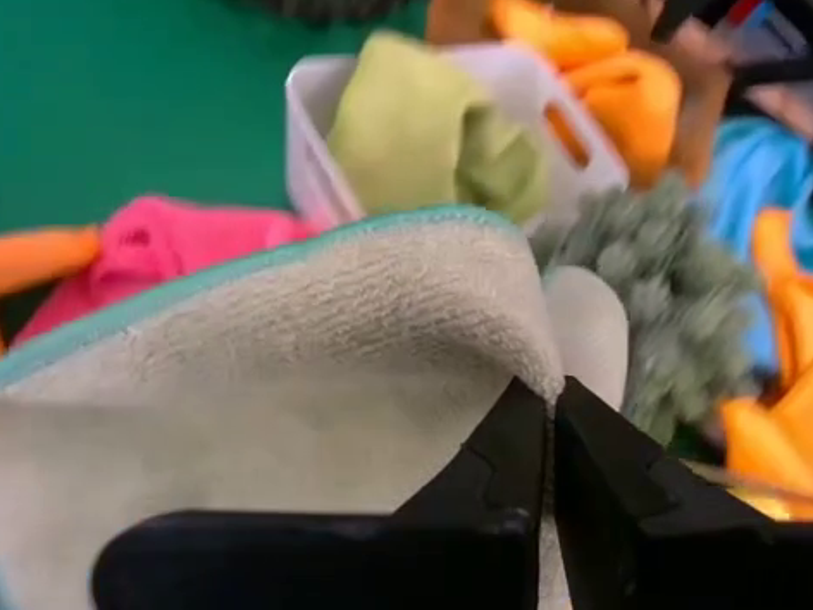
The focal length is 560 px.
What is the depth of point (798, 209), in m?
0.535
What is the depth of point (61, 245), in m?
0.244
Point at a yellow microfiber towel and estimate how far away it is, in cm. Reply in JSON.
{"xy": [428, 150], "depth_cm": 29.7}
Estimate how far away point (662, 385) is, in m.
0.282
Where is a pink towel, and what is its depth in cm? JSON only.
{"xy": [167, 238], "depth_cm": 28.1}
